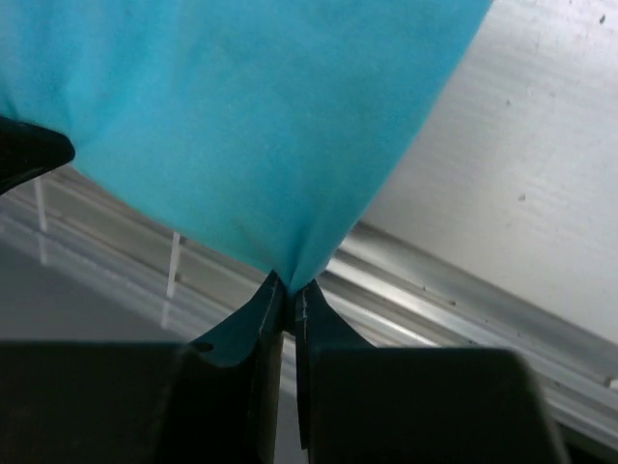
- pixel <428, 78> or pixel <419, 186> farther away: Pixel <419, 186>.
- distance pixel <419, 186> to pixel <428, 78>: 1.7 inches.
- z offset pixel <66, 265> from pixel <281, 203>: 4.1 inches.
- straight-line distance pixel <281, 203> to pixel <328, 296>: 2.8 inches.
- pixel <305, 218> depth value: 6.3 inches.
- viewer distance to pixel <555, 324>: 6.8 inches.
